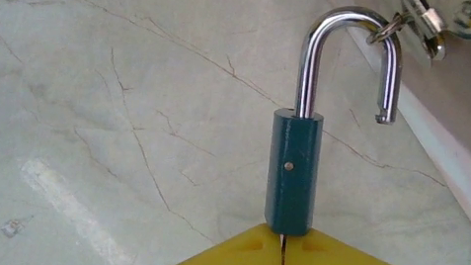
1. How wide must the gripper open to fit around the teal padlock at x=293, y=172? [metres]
0.011
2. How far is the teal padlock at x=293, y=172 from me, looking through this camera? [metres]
0.084
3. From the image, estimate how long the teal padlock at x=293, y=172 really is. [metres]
0.025
